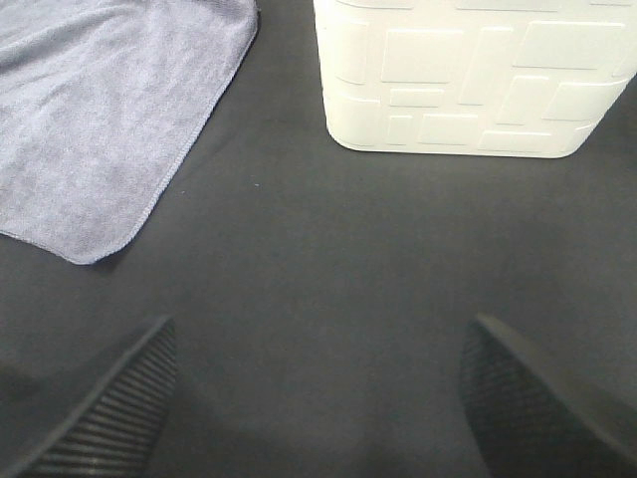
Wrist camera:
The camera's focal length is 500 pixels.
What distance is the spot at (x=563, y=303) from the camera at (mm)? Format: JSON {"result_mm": 339}
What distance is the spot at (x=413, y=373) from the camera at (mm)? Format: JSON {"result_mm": 315}
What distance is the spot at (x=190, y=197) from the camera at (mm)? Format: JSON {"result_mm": 394}
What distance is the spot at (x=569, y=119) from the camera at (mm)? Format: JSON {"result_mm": 363}
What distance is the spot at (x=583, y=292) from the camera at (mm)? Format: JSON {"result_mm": 343}
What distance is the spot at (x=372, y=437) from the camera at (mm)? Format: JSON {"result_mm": 295}
